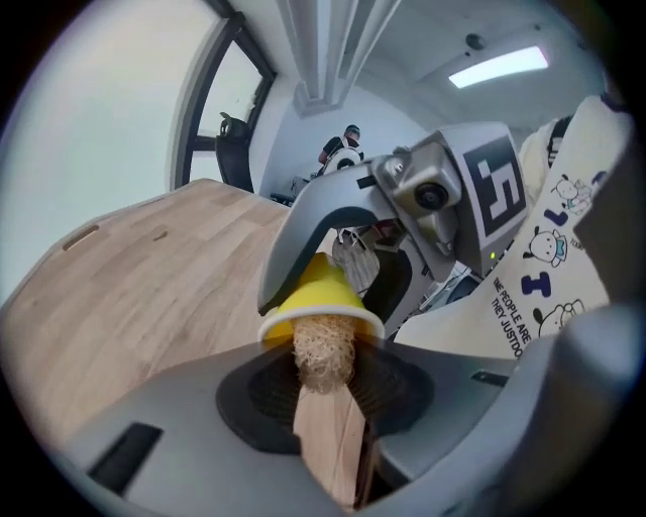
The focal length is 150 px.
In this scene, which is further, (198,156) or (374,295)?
(198,156)

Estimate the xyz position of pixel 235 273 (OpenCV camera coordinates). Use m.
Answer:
(-0.184, 0.041, 0.300)

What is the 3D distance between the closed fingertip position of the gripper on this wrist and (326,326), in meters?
0.051

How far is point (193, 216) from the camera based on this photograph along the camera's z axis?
377 mm

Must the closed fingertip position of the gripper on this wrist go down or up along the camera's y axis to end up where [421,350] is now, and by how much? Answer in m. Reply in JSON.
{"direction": "up", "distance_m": 0.018}

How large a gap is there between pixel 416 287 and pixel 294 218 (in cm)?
11.0

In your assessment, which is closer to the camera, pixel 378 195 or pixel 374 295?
pixel 378 195

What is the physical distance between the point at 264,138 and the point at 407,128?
7.870 ft

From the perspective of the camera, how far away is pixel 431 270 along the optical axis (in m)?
0.111

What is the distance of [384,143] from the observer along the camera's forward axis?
2.152m

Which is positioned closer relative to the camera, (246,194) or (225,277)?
(225,277)

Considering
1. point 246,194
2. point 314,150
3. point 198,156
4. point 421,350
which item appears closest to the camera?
point 421,350

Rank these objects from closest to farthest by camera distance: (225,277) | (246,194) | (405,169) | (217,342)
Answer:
1. (405,169)
2. (217,342)
3. (225,277)
4. (246,194)

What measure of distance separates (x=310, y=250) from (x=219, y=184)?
84.8 cm

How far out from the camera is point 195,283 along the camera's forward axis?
234 mm

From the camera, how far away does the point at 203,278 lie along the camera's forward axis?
25.1cm

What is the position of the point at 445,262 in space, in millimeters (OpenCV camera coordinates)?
(108, 7, 111)

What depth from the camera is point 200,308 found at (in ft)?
0.675

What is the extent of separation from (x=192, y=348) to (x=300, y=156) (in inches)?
105.52

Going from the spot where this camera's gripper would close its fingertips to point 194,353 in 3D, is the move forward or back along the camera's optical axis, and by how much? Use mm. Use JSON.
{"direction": "forward", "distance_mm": 41}

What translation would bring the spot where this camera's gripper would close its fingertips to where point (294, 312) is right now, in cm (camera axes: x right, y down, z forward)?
(-2.1, -2.6, -4.3)

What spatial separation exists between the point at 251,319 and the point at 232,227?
0.307 meters

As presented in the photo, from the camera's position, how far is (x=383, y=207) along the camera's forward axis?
0.334ft

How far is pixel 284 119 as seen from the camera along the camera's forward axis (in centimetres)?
127.0

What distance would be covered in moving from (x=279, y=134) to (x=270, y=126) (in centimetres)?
14.1

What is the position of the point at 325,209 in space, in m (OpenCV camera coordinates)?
(0.003, -0.029, 0.097)

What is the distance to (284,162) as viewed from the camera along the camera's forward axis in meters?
2.224
